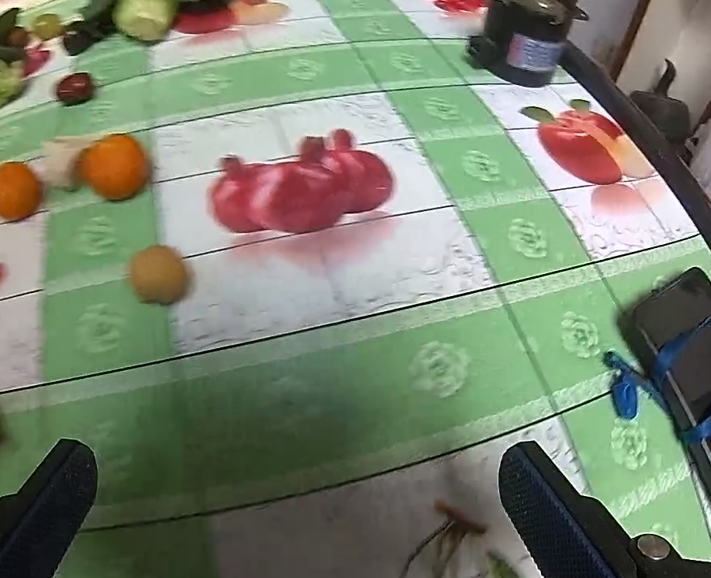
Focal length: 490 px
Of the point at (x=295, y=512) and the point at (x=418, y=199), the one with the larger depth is the point at (x=418, y=199).
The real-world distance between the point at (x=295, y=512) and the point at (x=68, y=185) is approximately one hundred eighty-four millimetres.
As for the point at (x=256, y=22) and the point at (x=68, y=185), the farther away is the point at (x=256, y=22).
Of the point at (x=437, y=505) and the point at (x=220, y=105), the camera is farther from the point at (x=220, y=105).
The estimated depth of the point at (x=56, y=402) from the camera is one hundred fifty-nine millimetres.
